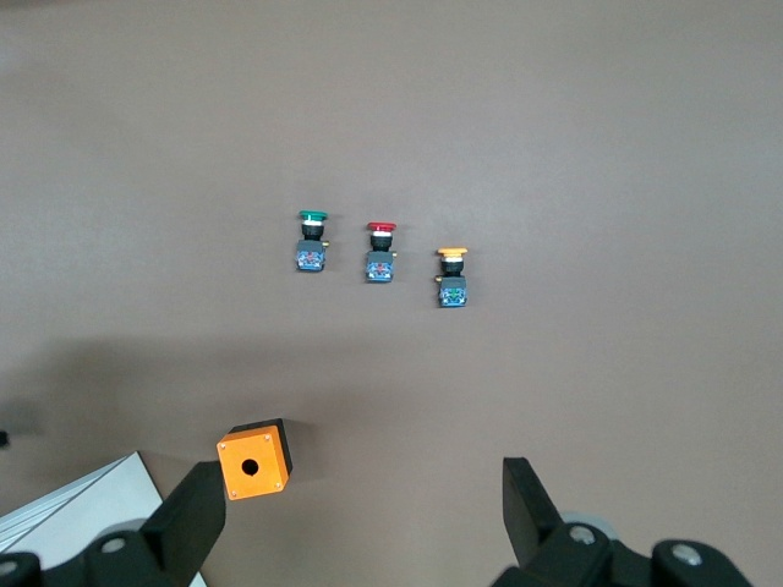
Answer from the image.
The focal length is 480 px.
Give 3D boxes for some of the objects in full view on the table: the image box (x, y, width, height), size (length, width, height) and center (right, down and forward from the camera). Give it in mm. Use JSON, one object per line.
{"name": "small blue black figurine", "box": [296, 210, 33, 61], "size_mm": [76, 38, 29], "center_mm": [-102, -69, 631]}
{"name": "small blue black figurine", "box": [436, 247, 31, 60], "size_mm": [73, 38, 29], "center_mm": [79, -23, 633]}

